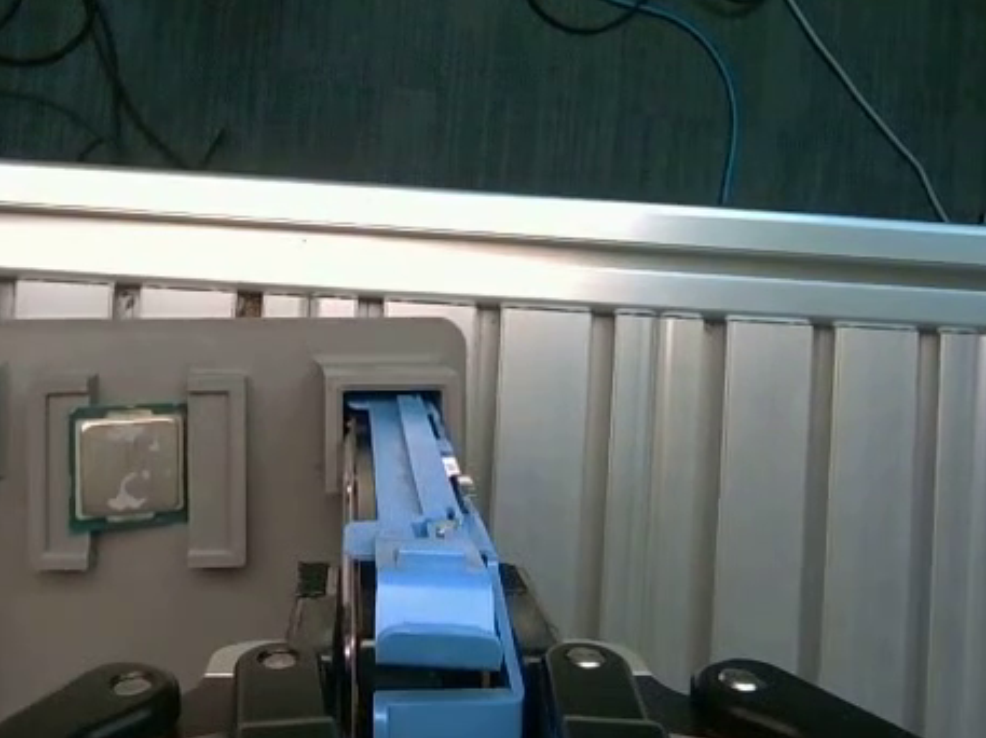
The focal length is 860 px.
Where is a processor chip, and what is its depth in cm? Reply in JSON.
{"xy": [128, 449], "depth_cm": 25.7}
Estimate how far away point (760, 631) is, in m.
0.293
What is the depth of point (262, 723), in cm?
9.2
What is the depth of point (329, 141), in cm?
113.7
